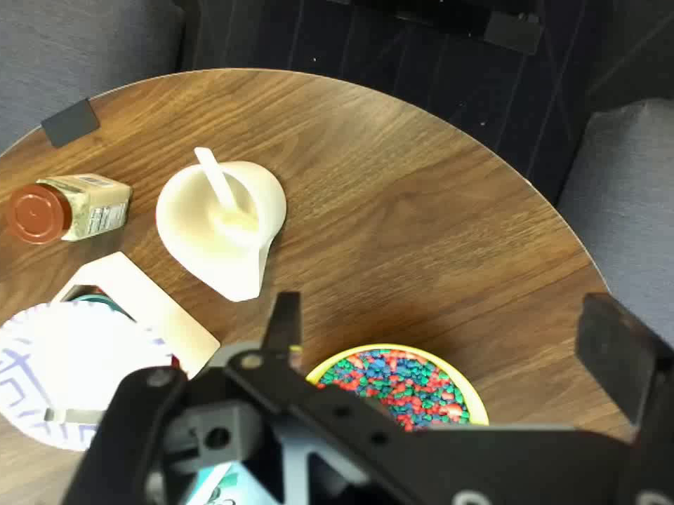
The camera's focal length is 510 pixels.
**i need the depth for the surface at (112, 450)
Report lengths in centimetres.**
8.8

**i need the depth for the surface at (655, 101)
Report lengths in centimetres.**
108.3

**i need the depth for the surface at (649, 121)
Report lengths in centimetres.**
105.9

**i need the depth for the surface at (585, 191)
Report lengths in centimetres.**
119.7

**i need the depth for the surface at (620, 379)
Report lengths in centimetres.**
13.4

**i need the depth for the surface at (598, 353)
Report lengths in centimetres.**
14.6

